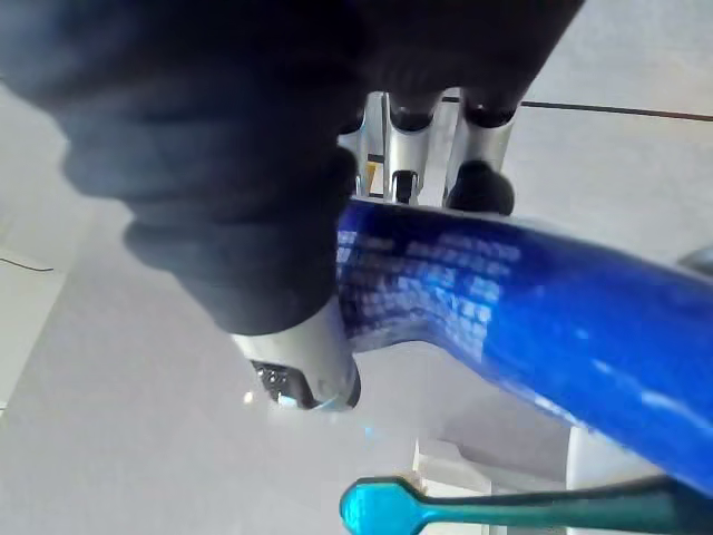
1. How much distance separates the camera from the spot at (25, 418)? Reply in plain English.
32.6 inches from the camera.
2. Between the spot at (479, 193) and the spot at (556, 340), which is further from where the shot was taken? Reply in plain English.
My answer is the spot at (479, 193).
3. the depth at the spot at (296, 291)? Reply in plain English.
It's roughly 3.1 inches from the lens.
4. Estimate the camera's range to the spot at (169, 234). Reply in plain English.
The depth is 2.5 inches.
